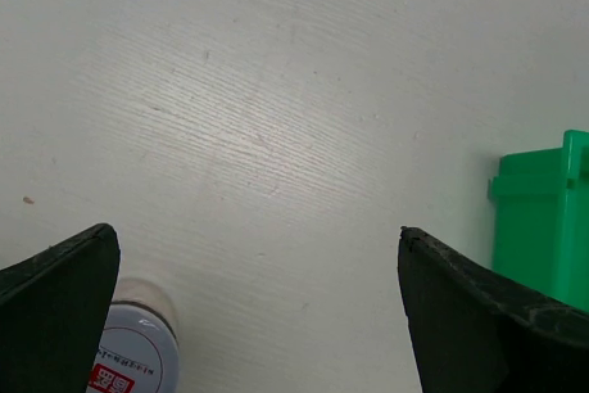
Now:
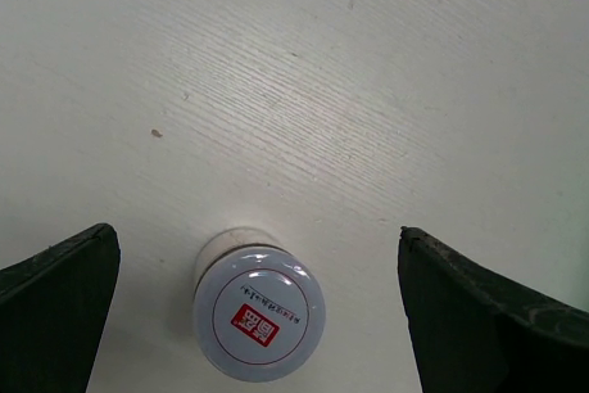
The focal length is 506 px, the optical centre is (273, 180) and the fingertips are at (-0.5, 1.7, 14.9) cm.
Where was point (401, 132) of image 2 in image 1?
[269, 169]
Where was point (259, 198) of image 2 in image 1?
[138, 249]
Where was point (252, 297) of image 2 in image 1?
[103, 356]
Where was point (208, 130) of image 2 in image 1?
[80, 191]
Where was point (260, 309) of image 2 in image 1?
[113, 366]
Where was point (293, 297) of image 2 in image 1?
[144, 350]
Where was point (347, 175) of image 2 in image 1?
[221, 216]
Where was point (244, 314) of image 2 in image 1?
[98, 373]
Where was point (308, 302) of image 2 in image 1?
[160, 353]
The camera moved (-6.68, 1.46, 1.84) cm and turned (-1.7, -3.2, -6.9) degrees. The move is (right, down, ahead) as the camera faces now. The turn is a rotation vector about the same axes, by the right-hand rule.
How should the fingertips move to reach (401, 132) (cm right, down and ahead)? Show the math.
In image 1: (269, 169)
Lens distortion: small
Without the rotation = (269, 169) rotated by (1.7, 3.2, 6.9) degrees = (299, 155)
Shift in x = 299 − 401 = -102 px
Pixels from centre = 299 − 273 = 26 px
Depth = (focal length × move right − pixels from centre × move ahead) ÷ shift = (506 × (-6.68) − 26 × 1.84) ÷ (-102) = (-3380.08 − 47.84) ÷ (-102) = -3427.92 ÷ (-102) = 33.6 cm
Right of the camera = (x − centre x) × depth ÷ focal length = (401 − 273) × 33.6 ÷ 506 = 8.5 cm
Down from the camera = (y − centre y) × depth ÷ focal length = (132 − 180) × 33.6 ÷ 506 = -3.2 cm
From the fingertips = (right, down, depth) − fingertips = (8.5, -3.2, 33.6) − (-0.5, 1.7, 14.9) = (9.0, -4.9, 18.7) cm
Between the fingers? no
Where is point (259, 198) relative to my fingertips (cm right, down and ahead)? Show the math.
In image 1: (138, 249)
Lens distortion: small
Without the rotation = (138, 249) rotated by (1.7, 3.2, 6.9) degrees = (162, 218)
Shift in x = 162 − 259 = -97 px
Pixels from centre = 162 − 273 = -111 px
Depth = (focal length × move right − pixels from centre × move ahead) ÷ shift = (506 × (-6.68) − (-111) × 1.84) ÷ (-97) = (-3380.08 − (-204.24)) ÷ (-97) = -3175.84 ÷ (-97) = 32.7 cm
Right of the camera = (x − centre x) × depth ÷ focal length = (259 − 273) × 32.7 ÷ 506 = -0.9 cm
Down from the camera = (y − centre y) × depth ÷ focal length = (198 − 180) × 32.7 ÷ 506 = 1.2 cm
From the fingertips = (right, down, depth) − fingertips = (-0.9, 1.2, 32.7) − (-0.5, 1.7, 14.9) = (-0.4, -0.5, 17.8) cm
Between the fingers? no
